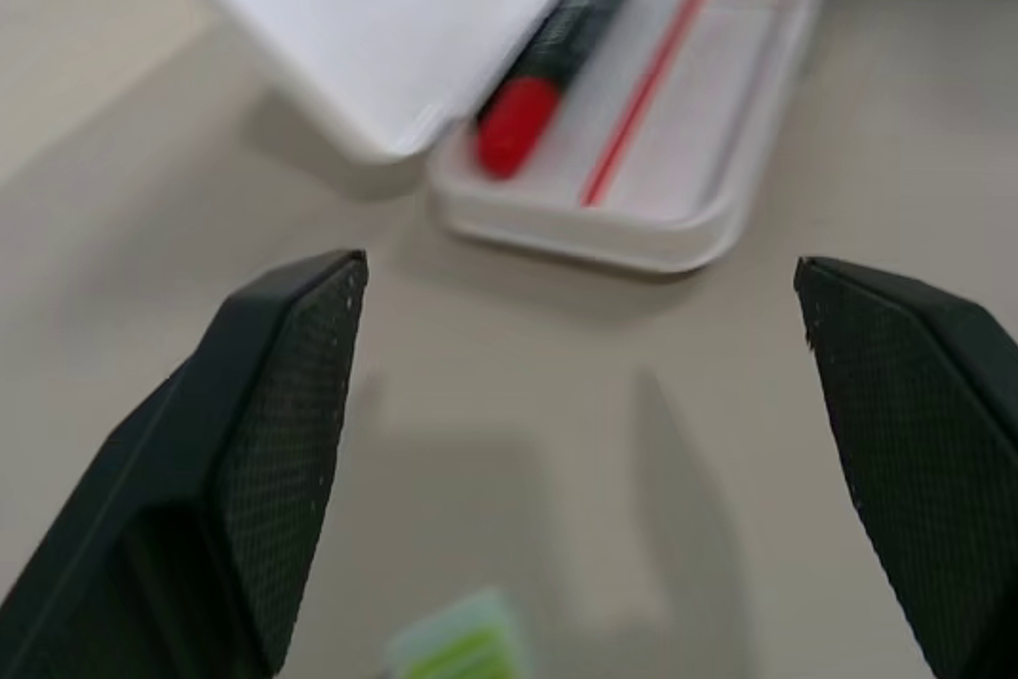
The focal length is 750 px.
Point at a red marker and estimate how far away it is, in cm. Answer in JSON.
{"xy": [516, 116], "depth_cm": 23.0}
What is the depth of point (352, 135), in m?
0.21
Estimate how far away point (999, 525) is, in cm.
6.1
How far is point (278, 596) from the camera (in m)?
0.07
